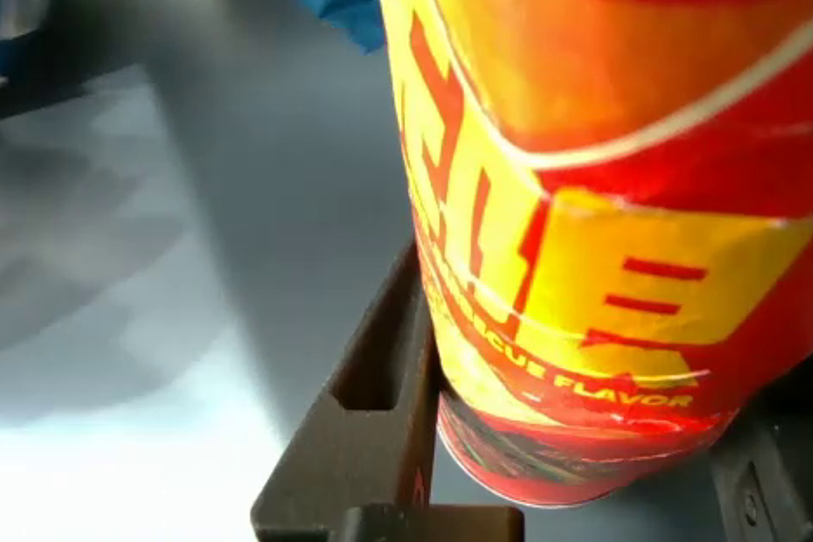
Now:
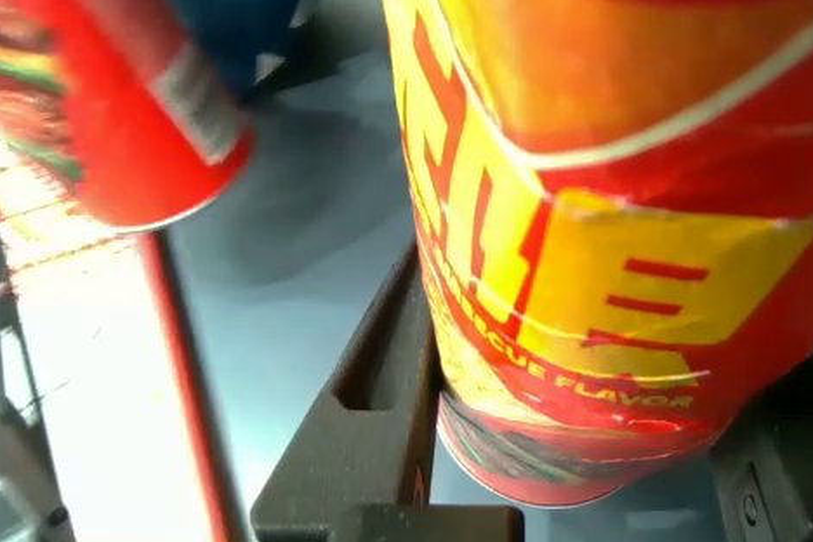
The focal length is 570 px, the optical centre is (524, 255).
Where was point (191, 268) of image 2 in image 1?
out of view
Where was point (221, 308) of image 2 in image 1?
out of view
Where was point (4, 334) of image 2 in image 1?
out of view
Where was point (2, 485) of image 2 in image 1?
out of view
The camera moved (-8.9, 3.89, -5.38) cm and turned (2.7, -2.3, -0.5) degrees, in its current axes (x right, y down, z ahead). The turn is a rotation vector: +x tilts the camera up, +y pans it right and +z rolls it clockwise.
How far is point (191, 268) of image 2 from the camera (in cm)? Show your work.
Same point in image 1: out of view, so can't triangulate
Estimated depth ≈ 24.9 cm
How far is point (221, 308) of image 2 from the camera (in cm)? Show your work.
Same point in image 1: out of view, so can't triangulate
Estimated depth ≈ 23.7 cm
